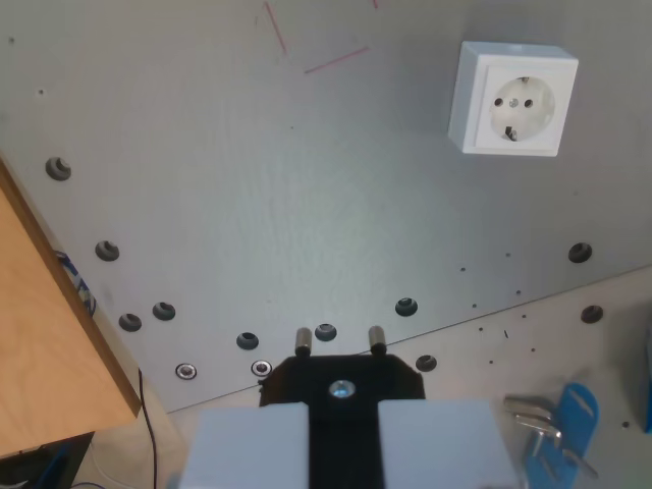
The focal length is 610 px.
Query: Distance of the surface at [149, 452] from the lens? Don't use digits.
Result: One hundred ninety-four centimetres.
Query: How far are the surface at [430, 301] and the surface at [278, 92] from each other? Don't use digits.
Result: Twenty-one centimetres.
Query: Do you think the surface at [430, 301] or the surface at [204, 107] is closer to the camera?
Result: The surface at [204, 107].
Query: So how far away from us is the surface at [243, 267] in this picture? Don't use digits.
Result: Forty-nine centimetres.
